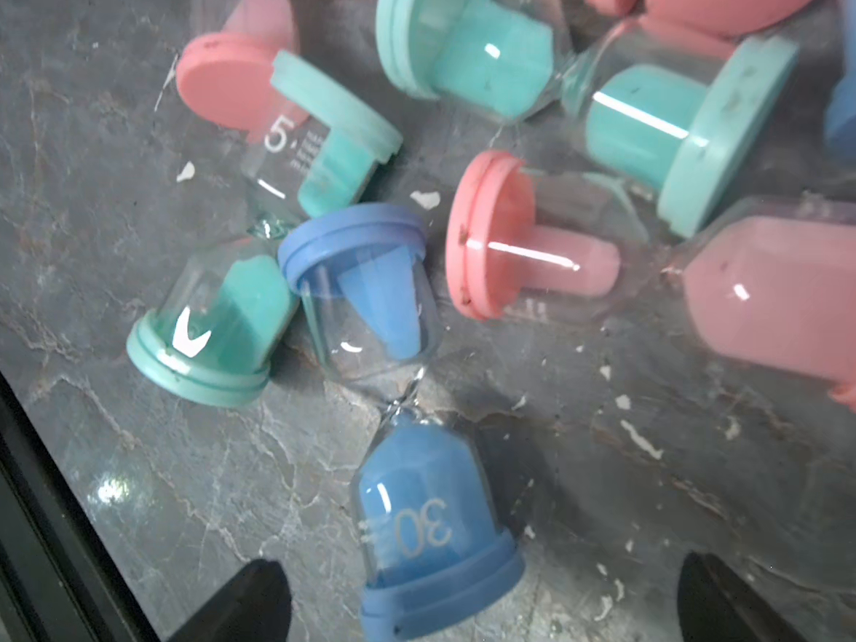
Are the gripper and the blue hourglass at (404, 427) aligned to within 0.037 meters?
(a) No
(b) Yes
b
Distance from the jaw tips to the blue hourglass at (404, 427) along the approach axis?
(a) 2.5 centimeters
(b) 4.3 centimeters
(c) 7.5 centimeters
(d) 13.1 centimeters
b
